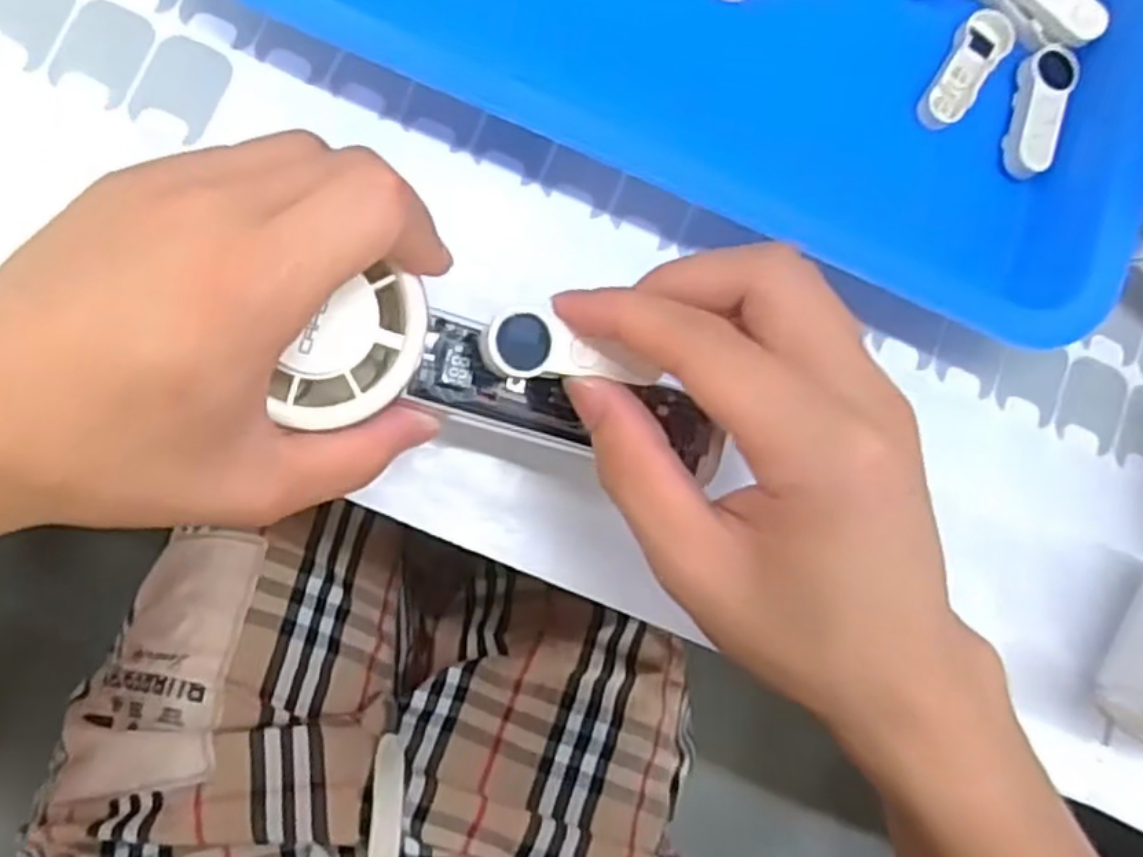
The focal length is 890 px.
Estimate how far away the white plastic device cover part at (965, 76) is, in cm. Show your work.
Endpoints: (1003, 14), (925, 126)
Real size ≈ 5.1 cm
Size in pixels = √((1003 - 925)² + (126 - 14)²) = 136 px
Depth = focal length × real size / size in pixels = 890 × 5.1 / 136 = 33.4 cm
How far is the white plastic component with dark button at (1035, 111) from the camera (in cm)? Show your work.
Endpoints: (1057, 45), (1017, 180)
Real size ≈ 5.2 cm
Size in pixels = √((1057 - 1017)² + (180 - 45)²) = 141 px
Depth = focal length × real size / size in pixels = 890 × 5.2 / 141 = 32.8 cm
